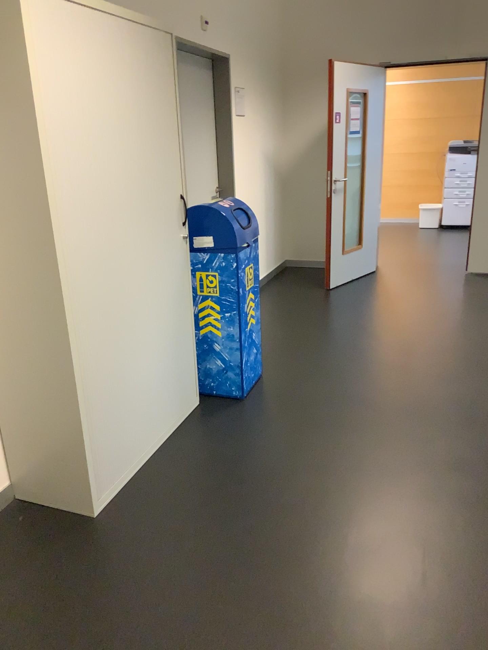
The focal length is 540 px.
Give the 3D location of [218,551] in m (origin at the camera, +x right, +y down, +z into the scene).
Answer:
(-0.09, 0.84, 1.93)

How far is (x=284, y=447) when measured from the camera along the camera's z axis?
2.58 metres

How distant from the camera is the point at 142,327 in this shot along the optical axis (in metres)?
2.38

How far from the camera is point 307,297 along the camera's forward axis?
4895mm

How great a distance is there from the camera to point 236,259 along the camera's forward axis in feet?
9.69

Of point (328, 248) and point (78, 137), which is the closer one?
point (78, 137)

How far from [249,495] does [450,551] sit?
2.57 feet

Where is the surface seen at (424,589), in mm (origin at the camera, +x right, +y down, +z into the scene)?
(585, 875, 1740)

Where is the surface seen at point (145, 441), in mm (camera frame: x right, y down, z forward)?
(-452, 572, 2488)

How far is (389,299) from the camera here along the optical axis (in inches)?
187

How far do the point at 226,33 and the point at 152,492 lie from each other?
3351 millimetres

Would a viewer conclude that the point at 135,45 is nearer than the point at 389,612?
No

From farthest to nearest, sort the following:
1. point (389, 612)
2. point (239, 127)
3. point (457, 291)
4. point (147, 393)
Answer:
1. point (457, 291)
2. point (239, 127)
3. point (147, 393)
4. point (389, 612)

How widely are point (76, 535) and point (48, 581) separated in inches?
8.6

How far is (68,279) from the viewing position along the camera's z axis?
1.86 metres

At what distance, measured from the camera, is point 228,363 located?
305cm

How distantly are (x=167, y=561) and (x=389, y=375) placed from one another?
73.6 inches

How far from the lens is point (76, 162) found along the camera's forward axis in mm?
1853

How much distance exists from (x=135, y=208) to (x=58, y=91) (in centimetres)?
59

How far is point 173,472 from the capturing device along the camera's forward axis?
2398mm

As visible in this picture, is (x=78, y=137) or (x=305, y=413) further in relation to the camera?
(x=305, y=413)

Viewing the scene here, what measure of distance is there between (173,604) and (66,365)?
34.5 inches

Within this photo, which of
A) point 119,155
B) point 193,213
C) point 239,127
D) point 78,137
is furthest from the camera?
point 239,127
